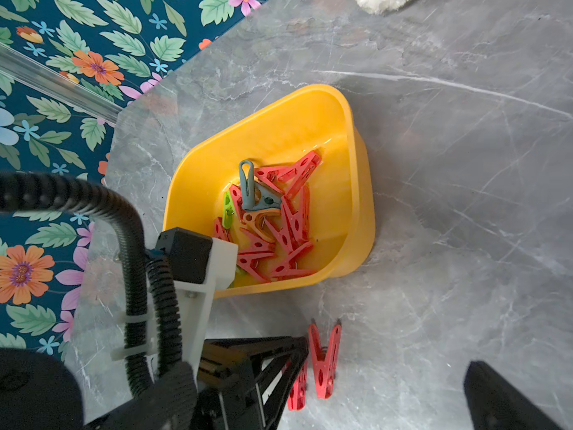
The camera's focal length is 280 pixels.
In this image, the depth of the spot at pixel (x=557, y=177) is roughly 17.0 cm.
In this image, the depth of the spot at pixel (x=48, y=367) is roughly 9.1 cm.
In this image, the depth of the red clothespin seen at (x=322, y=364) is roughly 23.6 cm.
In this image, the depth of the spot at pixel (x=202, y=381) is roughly 16.9 cm.
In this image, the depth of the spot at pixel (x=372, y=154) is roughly 26.5 cm.
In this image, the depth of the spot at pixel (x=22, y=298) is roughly 60.8 cm.
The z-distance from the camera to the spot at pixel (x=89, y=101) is 72.2 cm.
